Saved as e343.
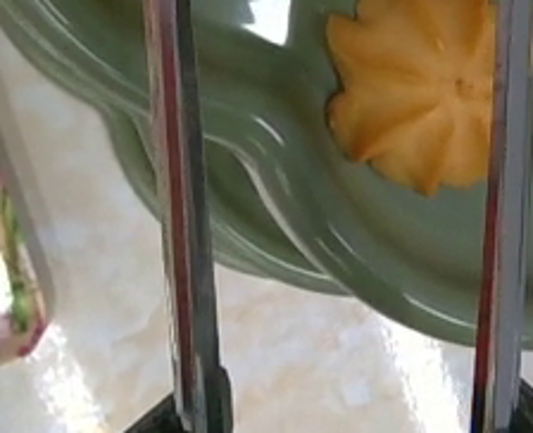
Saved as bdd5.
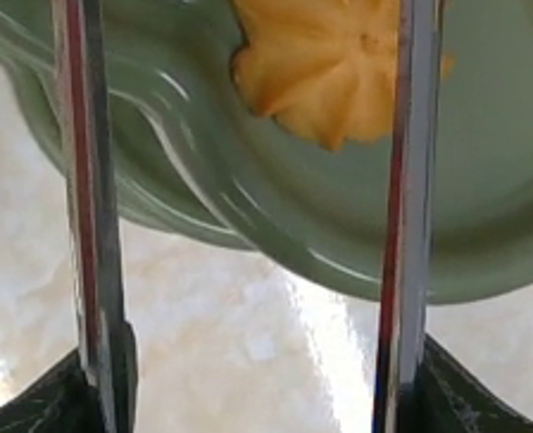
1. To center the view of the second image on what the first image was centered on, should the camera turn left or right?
left
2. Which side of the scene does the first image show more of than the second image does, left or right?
left
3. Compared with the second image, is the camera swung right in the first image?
no
